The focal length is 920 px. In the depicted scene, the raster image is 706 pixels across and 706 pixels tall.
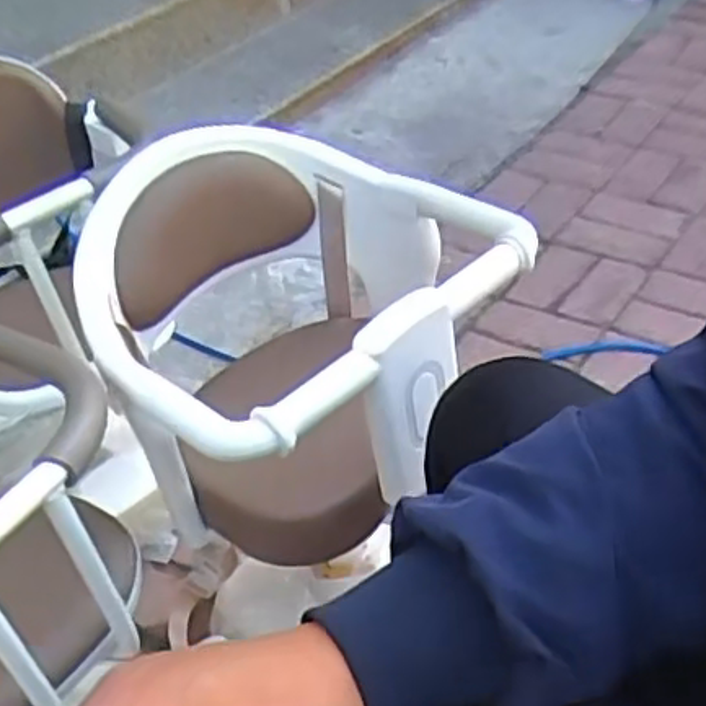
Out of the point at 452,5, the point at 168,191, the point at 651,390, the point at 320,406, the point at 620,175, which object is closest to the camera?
the point at 651,390

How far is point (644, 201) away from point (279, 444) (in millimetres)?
1264

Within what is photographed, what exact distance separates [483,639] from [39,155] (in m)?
0.883

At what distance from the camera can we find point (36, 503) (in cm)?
58.3

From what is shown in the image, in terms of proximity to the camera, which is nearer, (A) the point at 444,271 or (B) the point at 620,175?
(A) the point at 444,271

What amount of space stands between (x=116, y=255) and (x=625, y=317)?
2.974 ft

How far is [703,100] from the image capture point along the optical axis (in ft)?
6.415

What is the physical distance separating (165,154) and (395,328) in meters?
0.270

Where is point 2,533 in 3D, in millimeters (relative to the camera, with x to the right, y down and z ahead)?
(-209, 112, 568)

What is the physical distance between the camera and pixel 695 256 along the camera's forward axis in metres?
1.537

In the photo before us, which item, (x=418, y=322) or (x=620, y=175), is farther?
(x=620, y=175)

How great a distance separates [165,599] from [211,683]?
0.819m

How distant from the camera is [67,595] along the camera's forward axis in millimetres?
659

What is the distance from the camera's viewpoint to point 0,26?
2001 millimetres

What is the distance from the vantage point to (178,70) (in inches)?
79.48

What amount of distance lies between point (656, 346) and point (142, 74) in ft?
3.829

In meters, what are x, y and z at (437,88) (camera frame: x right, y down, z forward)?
(0.193, -0.561, 2.105)

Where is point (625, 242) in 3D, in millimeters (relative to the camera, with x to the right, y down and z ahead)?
(470, -185, 1586)

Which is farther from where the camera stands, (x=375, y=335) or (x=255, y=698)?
(x=375, y=335)

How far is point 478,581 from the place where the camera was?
13.26 inches

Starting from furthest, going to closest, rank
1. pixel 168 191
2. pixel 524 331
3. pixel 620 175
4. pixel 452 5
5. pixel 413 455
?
pixel 452 5 > pixel 620 175 > pixel 524 331 > pixel 168 191 > pixel 413 455

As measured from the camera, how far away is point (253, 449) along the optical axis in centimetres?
61.5

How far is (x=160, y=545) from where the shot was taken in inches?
44.71
